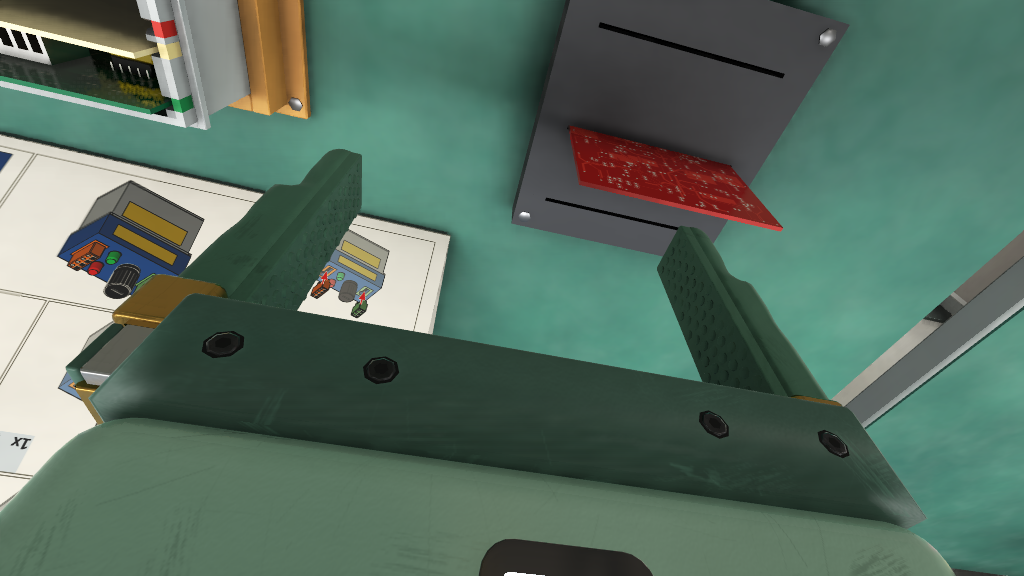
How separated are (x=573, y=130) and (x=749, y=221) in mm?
100

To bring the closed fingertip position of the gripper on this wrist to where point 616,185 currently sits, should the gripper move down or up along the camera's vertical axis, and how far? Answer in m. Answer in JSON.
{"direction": "up", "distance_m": 0.020}

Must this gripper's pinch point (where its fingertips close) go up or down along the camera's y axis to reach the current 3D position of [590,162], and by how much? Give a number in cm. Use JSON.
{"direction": "up", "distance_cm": 3.4}

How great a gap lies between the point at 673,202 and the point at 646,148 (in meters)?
0.062

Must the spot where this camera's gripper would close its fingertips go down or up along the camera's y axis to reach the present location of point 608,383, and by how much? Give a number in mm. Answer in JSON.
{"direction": "down", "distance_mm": 40}

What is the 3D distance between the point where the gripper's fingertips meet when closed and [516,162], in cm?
13.5

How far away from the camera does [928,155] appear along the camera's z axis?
10.35 inches

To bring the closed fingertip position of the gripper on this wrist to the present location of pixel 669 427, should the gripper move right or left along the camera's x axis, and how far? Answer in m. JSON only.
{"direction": "right", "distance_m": 0.020}

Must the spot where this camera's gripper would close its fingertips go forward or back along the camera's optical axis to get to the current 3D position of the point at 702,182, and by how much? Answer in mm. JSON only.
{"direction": "forward", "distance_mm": 66}

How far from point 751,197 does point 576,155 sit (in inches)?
3.64

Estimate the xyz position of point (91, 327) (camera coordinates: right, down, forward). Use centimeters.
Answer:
(-23.7, 2.2, 24.1)

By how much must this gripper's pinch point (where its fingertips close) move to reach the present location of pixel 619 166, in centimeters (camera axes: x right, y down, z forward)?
(4.9, -3.3, 5.7)

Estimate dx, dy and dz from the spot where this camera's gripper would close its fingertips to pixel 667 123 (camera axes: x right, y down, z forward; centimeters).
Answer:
(8.2, -6.5, 8.4)

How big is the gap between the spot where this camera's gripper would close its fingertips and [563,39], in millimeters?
116

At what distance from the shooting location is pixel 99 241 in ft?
0.844

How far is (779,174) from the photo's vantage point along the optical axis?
0.273m

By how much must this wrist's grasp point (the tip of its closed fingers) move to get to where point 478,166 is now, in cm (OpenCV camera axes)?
(-2.5, -5.3, 12.5)

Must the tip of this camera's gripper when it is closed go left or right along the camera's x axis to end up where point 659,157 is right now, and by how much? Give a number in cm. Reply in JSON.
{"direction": "right", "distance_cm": 7.6}

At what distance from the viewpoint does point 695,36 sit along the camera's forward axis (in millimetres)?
208

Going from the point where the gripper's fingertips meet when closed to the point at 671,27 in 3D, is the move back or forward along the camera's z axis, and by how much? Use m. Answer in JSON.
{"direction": "forward", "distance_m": 0.056}
